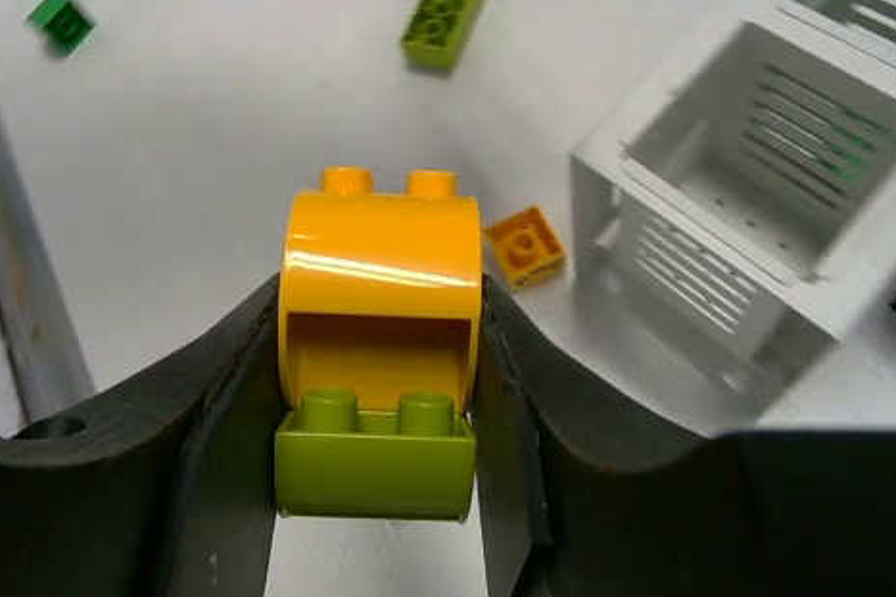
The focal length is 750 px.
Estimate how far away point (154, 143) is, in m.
0.490
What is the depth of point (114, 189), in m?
0.481
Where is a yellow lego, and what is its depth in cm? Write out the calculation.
Position in the image: (524, 244)
Endpoints: (511, 216), (542, 278)
Apparent size = √((542 − 511)² + (278 − 216)²) = 69 px
Physical size ≈ 3.6 cm
Distance = focal length × physical size ÷ apparent size = 750 × 3.6 ÷ 69 = 39.1 cm
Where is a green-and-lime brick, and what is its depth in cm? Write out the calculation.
Position in the image: (444, 18)
Endpoints: (420, 6), (471, 27)
Apparent size = √((471 − 420)² + (27 − 6)²) = 55 px
Physical size ≈ 3.5 cm
Distance = focal length × physical size ÷ apparent size = 750 × 3.5 ÷ 55 = 47.7 cm
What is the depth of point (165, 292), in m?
0.437
